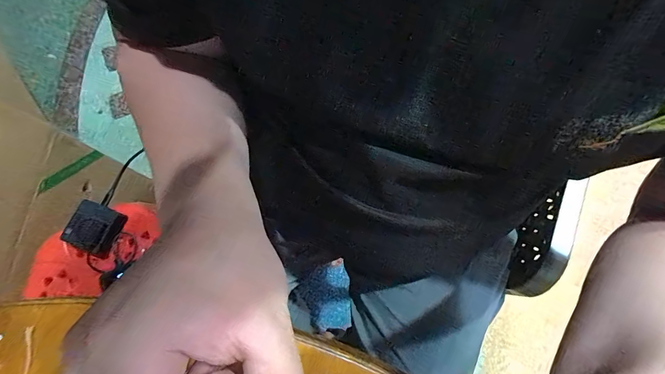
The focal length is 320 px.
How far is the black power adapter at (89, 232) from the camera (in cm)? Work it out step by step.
Edge pixels: (106, 205), (81, 250)
Real size ≈ 8.8 cm
Size in pixels = √((106 − 81)² + (250 − 205)²) = 51 px
Depth = focal length × real size ÷ size in pixels = 320 × 8.8 ÷ 51 = 55.2 cm
